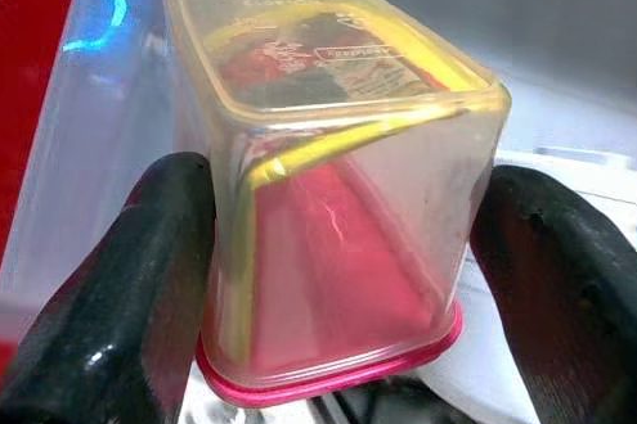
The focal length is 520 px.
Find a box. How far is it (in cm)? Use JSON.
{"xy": [348, 129], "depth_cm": 7.9}
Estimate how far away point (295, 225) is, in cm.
8.4
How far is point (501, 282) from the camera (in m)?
0.086
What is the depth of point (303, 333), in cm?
9.6
